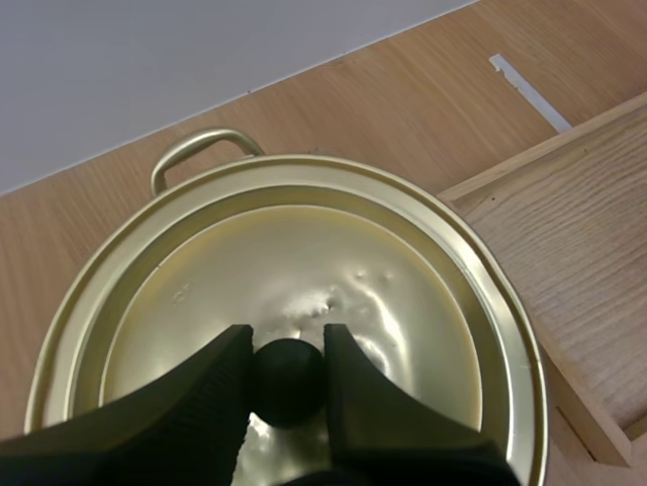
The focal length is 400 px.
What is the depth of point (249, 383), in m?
0.117
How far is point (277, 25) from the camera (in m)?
0.256
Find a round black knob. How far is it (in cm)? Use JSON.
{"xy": [286, 384], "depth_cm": 11.3}
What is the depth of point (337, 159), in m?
0.177
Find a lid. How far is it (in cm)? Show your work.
Pixel: (286, 245)
Endpoints: (78, 275), (528, 322)
Apparent span = sqrt((528 - 78)^2 + (322 - 275)^2) = 452 px
Physical span: about 17.8 cm
Distance from the camera = focal length * physical span / apparent span = 400 * 17.8 / 452 = 15.8 cm
